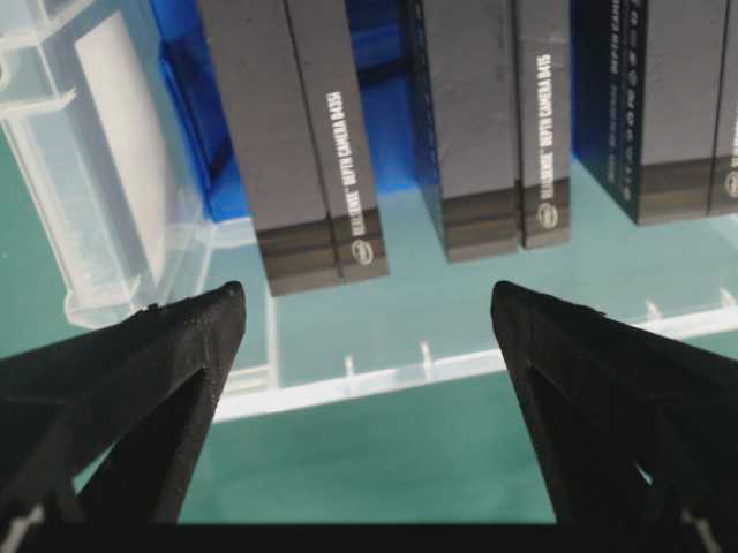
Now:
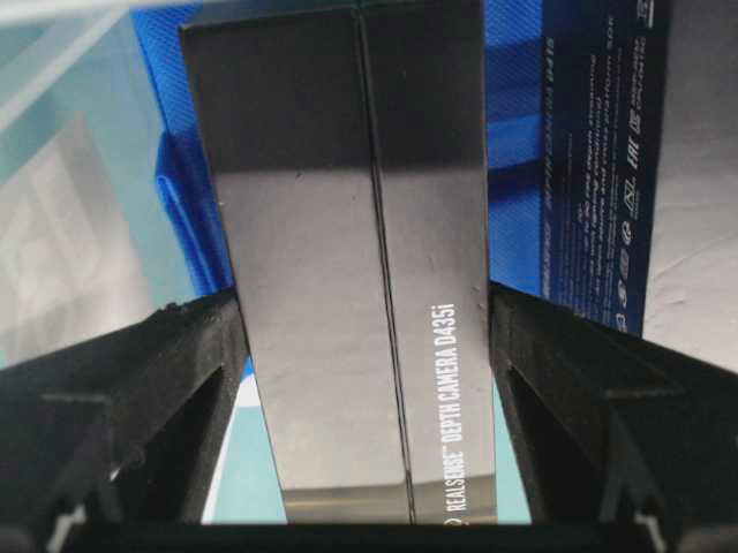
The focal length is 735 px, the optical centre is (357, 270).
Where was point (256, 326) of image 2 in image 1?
[229, 109]
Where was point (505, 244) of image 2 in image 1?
[386, 115]
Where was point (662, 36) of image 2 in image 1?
out of view
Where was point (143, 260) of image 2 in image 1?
[156, 108]
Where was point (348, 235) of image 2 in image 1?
[275, 50]
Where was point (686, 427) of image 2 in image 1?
on the gripper
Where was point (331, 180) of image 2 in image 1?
[264, 18]
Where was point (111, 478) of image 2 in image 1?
on the gripper
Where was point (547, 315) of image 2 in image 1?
on the gripper
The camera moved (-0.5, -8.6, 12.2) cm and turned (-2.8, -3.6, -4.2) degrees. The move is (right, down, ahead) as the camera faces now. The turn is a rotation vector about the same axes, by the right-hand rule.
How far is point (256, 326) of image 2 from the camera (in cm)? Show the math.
In image 1: (229, 109)
Lens distortion: small
Corrected for the turn = (229, 109) rotated by (2.8, 3.6, 4.2) degrees = (288, 65)
Parallax in y = 65 − 326 = -261 px
Pixels from centre = 65 − 270 = -205 px
Depth = (focal length × move down − pixels from centre × move ahead) / parallax = (735 × (-8.6) − (-205) × 12.2) / (-261) = (-6321 − (-2501)) / (-261) = -3820 / (-261) = 14.6 cm
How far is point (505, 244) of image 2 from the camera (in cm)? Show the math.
In image 1: (386, 115)
Lens distortion: small
Corrected for the turn = (386, 115) rotated by (2.8, 3.6, 4.2) degrees = (446, 81)
Parallax in y = 81 − 244 = -163 px
Pixels from centre = 81 − 270 = -189 px
Depth = (focal length × move down − pixels from centre × move ahead) / parallax = (735 × (-8.6) − (-189) × 12.2) / (-163) = (-6321 − (-2305.8)) / (-163) = -4015.2 / (-163) = 24.6 cm
